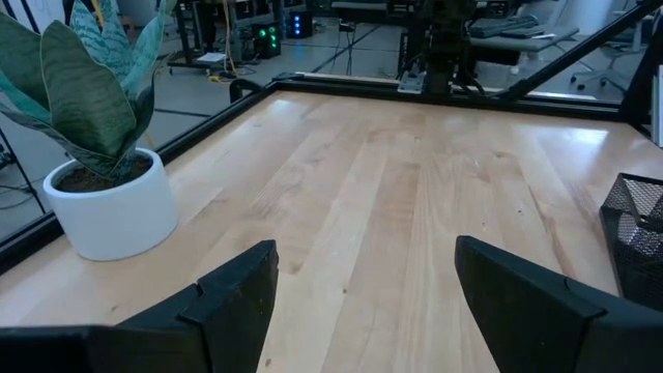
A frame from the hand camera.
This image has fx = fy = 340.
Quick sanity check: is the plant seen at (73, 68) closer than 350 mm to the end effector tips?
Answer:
Yes
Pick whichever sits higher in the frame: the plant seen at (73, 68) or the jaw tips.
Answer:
The plant seen at (73, 68)
